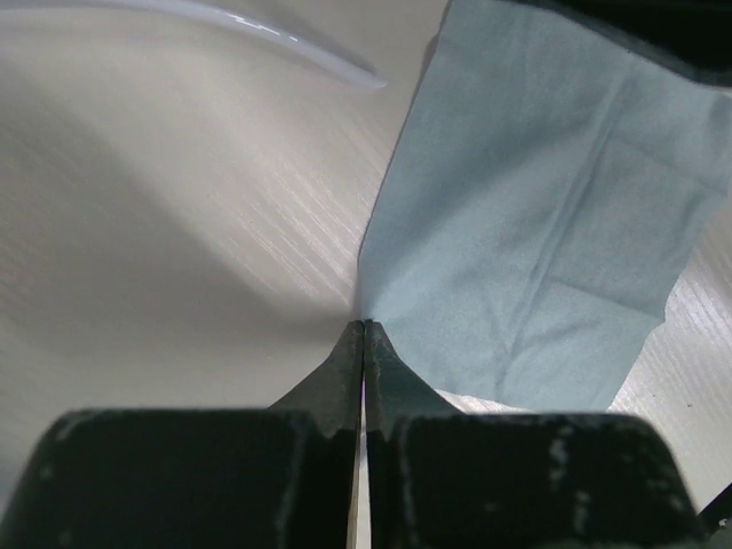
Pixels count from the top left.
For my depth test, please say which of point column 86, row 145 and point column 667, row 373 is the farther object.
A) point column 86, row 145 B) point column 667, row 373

B)

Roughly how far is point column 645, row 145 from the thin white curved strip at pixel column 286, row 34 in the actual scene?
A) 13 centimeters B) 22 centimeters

A)

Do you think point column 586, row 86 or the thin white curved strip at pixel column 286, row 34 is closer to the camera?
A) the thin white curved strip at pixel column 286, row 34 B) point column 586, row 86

A)

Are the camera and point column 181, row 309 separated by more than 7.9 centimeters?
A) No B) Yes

B)

